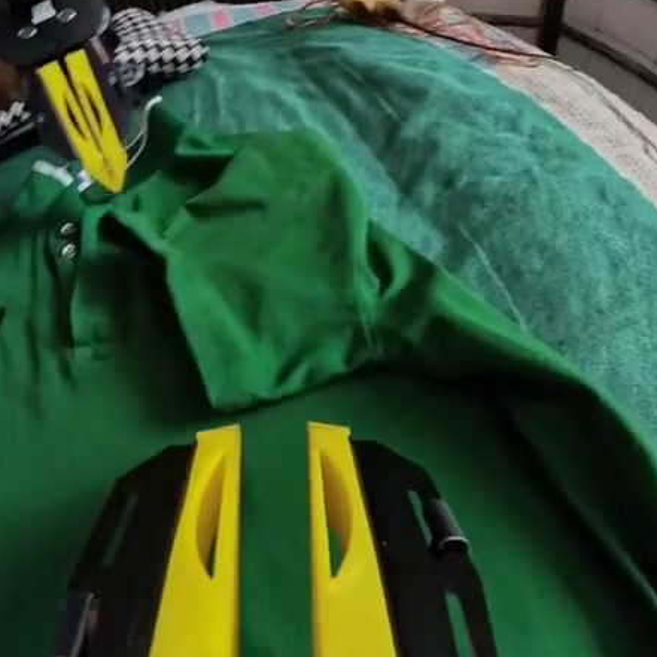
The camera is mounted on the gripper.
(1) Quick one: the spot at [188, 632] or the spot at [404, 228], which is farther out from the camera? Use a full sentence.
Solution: Between the spot at [404, 228] and the spot at [188, 632], the object deeper in the scene is the spot at [404, 228].
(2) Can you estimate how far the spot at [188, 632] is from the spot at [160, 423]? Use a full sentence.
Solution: The vector from the spot at [160, 423] to the spot at [188, 632] has a length of 18.2 cm.
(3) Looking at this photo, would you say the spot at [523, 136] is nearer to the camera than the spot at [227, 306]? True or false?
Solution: false
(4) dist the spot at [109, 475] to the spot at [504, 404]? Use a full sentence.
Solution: The straight-line distance between the spot at [109, 475] and the spot at [504, 404] is 22.2 cm.
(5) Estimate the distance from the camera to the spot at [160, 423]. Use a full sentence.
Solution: From the lens, the spot at [160, 423] is about 22.0 cm away.
